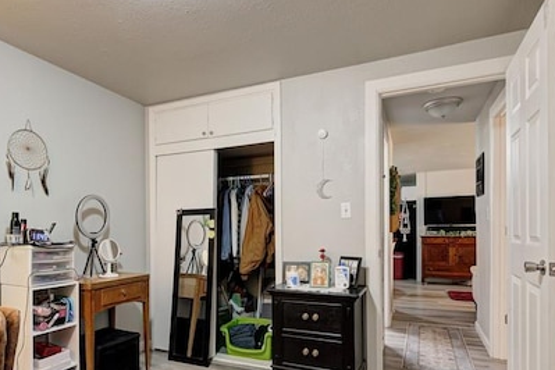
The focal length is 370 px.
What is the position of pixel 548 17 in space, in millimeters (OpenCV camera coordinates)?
(1080, -659, 1717)

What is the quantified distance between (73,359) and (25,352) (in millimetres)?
332

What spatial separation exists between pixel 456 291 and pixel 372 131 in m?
4.95

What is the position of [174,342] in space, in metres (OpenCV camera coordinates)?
(-0.89, 1.36, 2.99)

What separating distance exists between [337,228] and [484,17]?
1510 millimetres

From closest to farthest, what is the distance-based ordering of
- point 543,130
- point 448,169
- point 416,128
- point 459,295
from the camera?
point 543,130 → point 416,128 → point 459,295 → point 448,169

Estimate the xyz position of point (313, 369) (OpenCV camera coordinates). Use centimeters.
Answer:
(23, 119, 231)

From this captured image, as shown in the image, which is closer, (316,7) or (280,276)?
(316,7)

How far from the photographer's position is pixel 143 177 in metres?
3.41

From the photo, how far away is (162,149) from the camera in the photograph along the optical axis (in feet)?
11.2

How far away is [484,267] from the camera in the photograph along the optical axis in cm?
375

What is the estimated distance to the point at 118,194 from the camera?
3092 millimetres

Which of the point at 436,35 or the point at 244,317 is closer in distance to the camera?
the point at 436,35

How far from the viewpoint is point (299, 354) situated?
2358 mm

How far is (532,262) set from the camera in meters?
1.80

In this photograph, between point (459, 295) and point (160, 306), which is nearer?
point (160, 306)

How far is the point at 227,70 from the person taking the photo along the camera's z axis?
9.32 feet

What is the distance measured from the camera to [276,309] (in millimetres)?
2439

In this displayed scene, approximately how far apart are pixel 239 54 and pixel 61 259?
5.83 feet

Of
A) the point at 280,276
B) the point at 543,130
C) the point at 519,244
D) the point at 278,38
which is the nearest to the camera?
the point at 543,130

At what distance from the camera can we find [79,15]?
206 centimetres

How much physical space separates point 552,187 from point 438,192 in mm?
6969

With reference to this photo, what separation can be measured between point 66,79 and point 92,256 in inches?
52.4
